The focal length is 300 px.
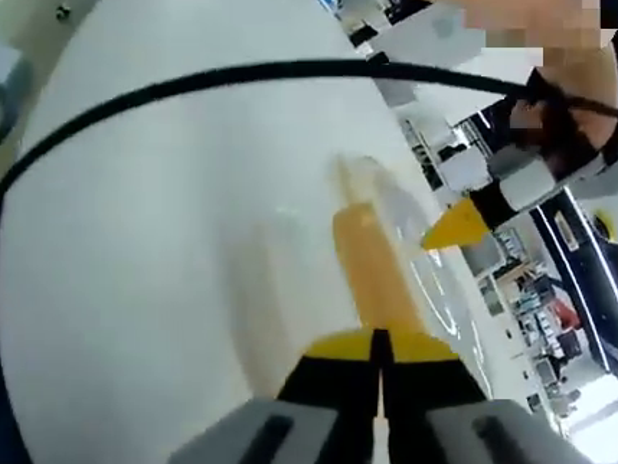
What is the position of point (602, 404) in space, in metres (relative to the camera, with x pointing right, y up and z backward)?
(5.082, -3.663, -2.951)

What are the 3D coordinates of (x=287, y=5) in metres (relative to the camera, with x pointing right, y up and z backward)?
(-0.083, 0.513, -0.561)

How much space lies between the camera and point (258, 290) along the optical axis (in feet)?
0.551

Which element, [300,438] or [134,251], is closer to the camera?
[300,438]

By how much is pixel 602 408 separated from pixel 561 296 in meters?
2.677

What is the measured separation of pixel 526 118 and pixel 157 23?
11.09 inches

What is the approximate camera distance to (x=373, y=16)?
10.518ft

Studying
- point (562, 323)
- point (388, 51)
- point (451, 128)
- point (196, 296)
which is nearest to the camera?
point (196, 296)

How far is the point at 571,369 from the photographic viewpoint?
12.718 ft

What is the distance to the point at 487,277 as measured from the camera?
1.976m

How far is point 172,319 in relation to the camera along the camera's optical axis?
0.117m

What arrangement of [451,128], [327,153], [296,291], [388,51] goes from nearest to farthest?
[296,291] < [327,153] < [451,128] < [388,51]

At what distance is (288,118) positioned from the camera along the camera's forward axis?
1.004ft

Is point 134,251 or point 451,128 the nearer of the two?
point 134,251

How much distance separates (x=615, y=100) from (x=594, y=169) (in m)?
0.044

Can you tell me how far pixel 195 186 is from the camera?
162 mm

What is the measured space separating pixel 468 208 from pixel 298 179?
15.3 cm

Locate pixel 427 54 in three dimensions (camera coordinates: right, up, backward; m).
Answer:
(1.159, 1.861, -2.592)

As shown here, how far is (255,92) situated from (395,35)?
137.60 inches

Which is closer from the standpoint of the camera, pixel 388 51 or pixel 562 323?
pixel 388 51

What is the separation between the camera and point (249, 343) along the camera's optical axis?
0.144 m

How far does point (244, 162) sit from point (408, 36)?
3.499 metres

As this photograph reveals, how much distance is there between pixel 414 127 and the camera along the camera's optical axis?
2.692 meters
